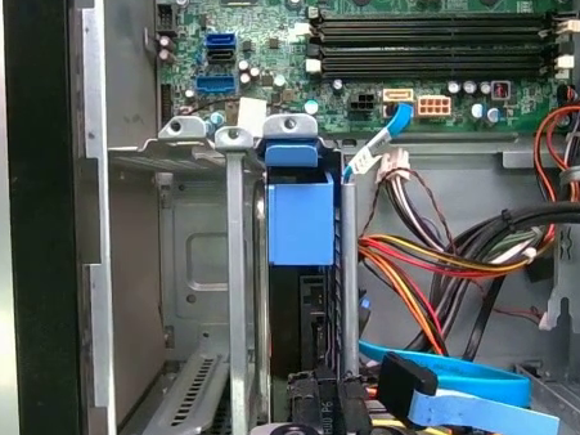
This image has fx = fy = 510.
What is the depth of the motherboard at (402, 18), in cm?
29.6
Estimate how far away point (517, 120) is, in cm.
30.6
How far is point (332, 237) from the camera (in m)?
0.17
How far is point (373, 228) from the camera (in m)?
0.32
